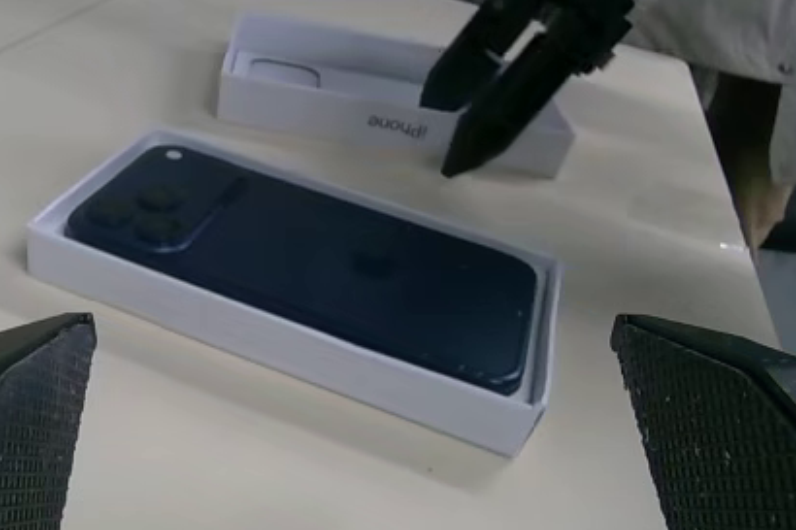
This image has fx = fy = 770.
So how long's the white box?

16.7 centimetres

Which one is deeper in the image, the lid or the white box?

The lid

